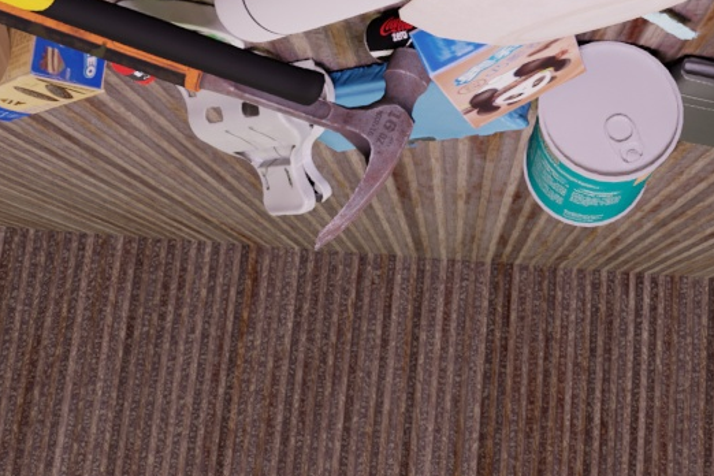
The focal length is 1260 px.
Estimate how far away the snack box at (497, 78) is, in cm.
78.3
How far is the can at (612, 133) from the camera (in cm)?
92.2
